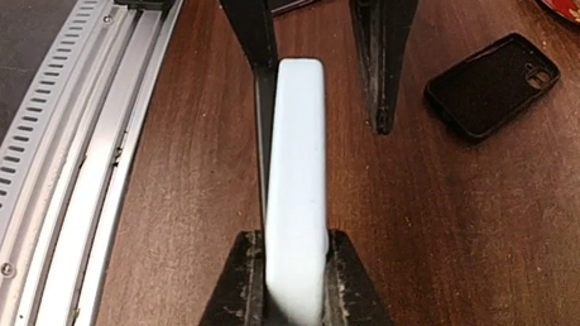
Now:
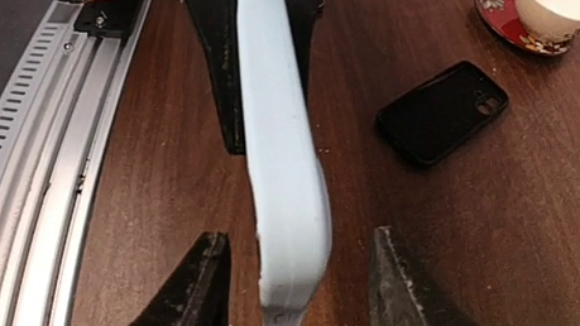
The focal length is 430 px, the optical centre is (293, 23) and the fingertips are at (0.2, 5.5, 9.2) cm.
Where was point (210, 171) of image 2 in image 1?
[252, 143]
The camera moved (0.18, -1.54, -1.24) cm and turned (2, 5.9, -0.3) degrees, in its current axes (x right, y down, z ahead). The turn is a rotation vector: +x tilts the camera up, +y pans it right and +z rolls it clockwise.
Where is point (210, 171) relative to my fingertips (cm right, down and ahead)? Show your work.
In image 1: (252, 143)
Lens distortion: too large to triangulate
Estimated depth ≈ 33.9 cm
Right of the camera ≈ -6.9 cm
Down from the camera ≈ 12.3 cm
Offset = (right, down, depth) - fingertips = (-6.9, 12.3, 33.9) - (0.2, 5.5, 9.2) = (-7.1, 6.8, 24.7) cm
If I closed now, would that point be between the fingertips? no
